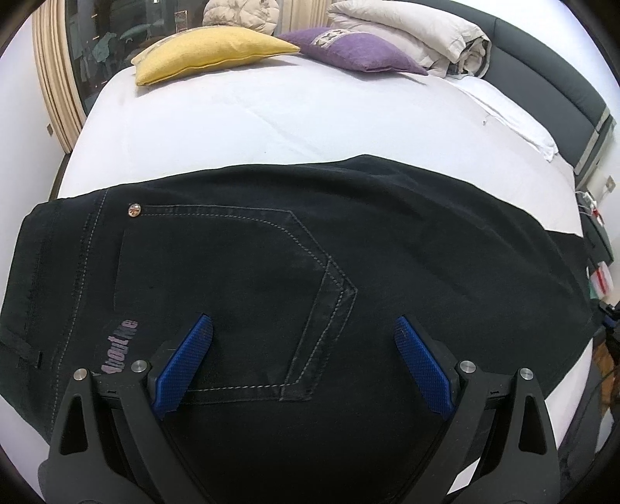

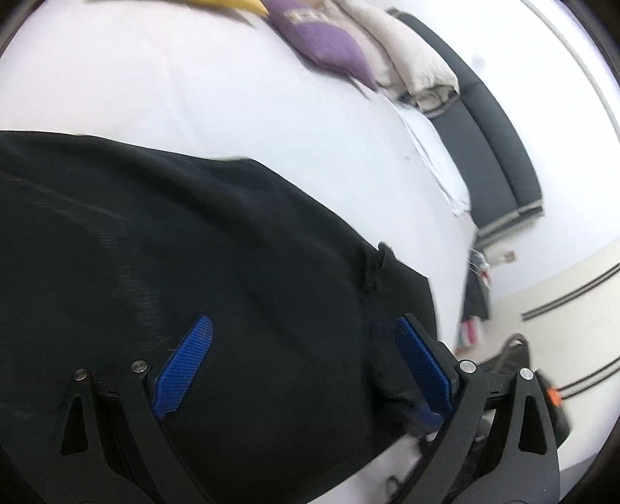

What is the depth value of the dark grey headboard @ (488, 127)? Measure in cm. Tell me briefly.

The depth is 124.5 cm.

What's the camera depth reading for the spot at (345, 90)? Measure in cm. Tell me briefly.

About 63.5 cm from the camera.

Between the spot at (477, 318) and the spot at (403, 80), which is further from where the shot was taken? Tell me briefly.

The spot at (477, 318), I'd say.

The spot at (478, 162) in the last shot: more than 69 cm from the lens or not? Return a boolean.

true

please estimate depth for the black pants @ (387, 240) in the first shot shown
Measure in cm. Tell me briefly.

I'd say 15.7 cm.

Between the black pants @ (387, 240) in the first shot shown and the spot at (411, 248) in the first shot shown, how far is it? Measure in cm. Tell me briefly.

They're about 1.9 cm apart.

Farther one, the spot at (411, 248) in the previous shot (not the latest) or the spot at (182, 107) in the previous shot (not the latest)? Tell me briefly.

The spot at (182, 107) in the previous shot (not the latest), by depth.

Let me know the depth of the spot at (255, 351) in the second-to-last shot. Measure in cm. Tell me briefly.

11.0 cm, roughly.

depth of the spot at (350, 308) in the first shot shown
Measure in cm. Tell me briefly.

About 12.8 cm.

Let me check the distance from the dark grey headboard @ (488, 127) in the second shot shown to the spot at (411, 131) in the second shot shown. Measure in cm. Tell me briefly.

I get 84.2 cm.

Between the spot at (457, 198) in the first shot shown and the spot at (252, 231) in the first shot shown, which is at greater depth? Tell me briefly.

The spot at (457, 198) in the first shot shown is further.

